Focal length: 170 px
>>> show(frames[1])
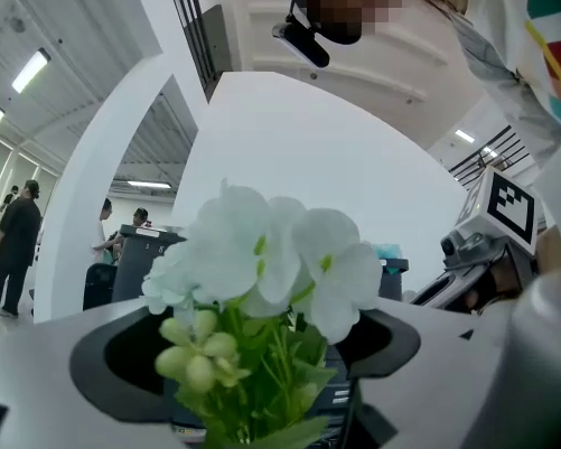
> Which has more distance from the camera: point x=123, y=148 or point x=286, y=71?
point x=286, y=71
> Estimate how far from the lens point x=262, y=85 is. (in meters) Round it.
2.0
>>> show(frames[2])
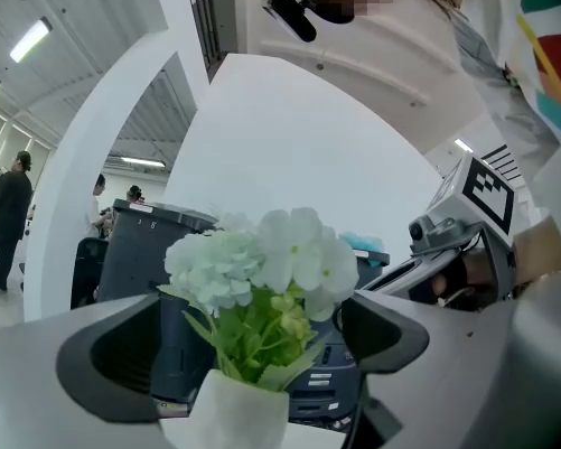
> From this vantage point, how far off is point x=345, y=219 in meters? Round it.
1.7
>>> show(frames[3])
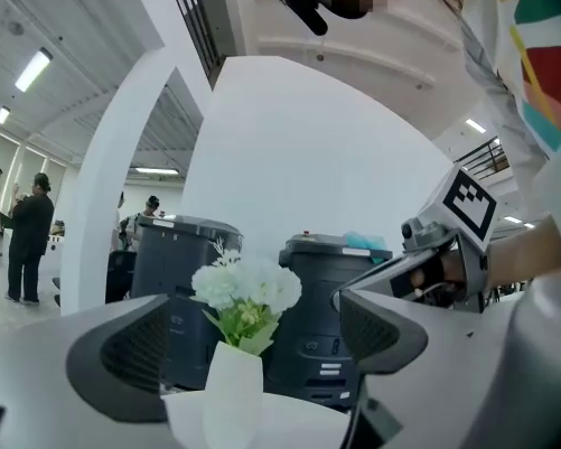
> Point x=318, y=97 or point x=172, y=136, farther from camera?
point x=172, y=136
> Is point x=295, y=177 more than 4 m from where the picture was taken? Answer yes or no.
No
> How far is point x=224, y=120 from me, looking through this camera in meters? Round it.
1.7
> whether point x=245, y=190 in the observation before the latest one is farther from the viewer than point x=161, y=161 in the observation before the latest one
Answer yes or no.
No
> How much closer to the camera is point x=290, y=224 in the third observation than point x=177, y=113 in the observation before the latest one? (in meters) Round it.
0.3
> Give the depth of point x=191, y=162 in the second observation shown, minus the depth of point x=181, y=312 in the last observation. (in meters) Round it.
0.8
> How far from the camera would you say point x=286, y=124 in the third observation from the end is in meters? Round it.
1.8
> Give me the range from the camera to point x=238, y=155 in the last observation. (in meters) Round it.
1.7
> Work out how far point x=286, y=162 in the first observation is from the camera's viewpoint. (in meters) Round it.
1.7
